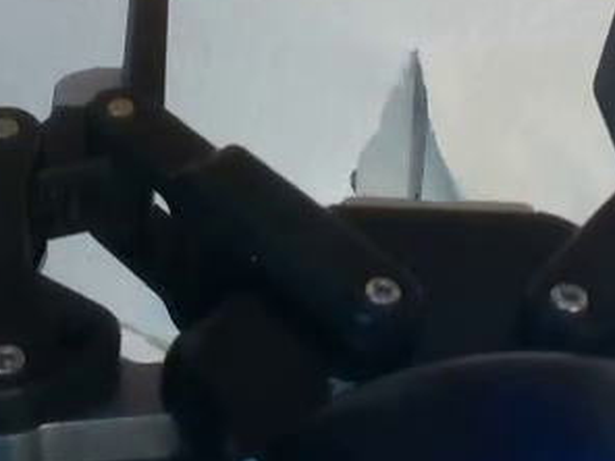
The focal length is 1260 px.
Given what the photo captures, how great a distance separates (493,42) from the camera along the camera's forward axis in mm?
681

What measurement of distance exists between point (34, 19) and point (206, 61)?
0.095m

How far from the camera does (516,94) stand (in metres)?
0.710

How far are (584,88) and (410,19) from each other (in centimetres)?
11.1

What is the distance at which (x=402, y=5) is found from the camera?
2.167 ft

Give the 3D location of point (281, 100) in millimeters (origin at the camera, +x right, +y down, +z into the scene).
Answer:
(-15, -73, 708)

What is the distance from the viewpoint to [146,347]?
0.869 meters

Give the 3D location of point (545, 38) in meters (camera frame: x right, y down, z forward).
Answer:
(0.127, -0.103, 0.680)

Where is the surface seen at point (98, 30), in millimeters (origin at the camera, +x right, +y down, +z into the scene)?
(-111, -107, 666)

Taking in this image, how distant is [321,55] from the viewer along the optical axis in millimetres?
684

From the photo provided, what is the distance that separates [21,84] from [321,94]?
6.58 inches

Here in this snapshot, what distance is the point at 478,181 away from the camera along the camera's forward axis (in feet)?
2.490

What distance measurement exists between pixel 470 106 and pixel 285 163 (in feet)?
0.368

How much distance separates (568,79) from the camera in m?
0.703

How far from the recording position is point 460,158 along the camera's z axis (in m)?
0.744

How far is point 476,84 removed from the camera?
70.3 centimetres
